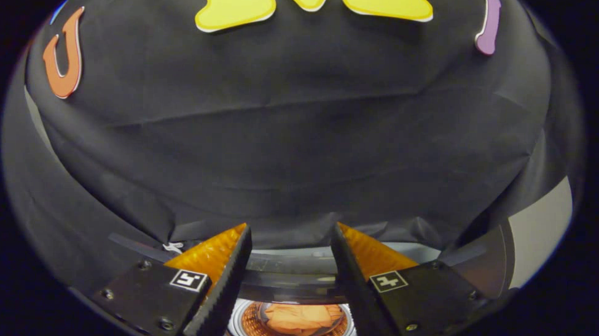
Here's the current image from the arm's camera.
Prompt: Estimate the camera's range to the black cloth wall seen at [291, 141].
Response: approximately 16.2 inches

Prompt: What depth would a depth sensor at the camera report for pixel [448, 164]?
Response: approximately 21.2 inches

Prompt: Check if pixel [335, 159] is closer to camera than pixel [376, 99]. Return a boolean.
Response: false

